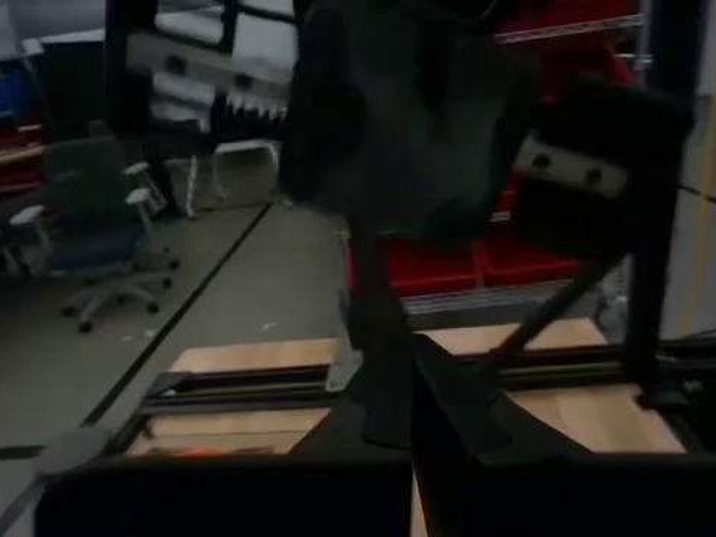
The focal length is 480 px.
Prompt: Which of the two, pixel (439,270) or pixel (112,193), is further from the camera?
Response: Pixel (112,193)

Prompt: When you look at this picture and think about how far things are from the camera, which would you say is nearer, pixel (487,270) or pixel (333,254)?
Response: Pixel (487,270)

Prompt: For my depth test, please say which of pixel (199,336) and pixel (94,63) is the farther object.
Response: Pixel (94,63)

Prompt: What distance separates pixel (149,361) from pixel (199,336) in m?
Response: 0.28 metres

